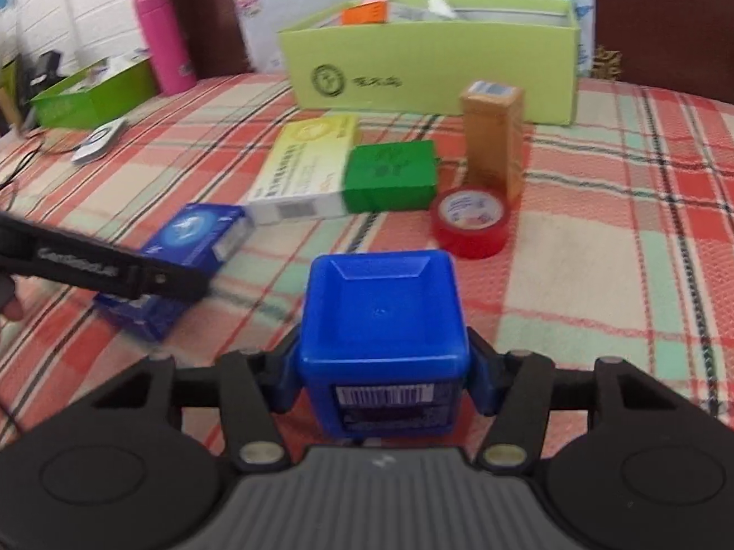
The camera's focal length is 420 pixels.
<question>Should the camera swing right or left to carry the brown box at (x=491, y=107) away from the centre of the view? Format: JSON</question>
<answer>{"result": "left"}</answer>
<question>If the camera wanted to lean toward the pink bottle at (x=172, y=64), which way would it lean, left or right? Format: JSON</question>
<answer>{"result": "left"}</answer>
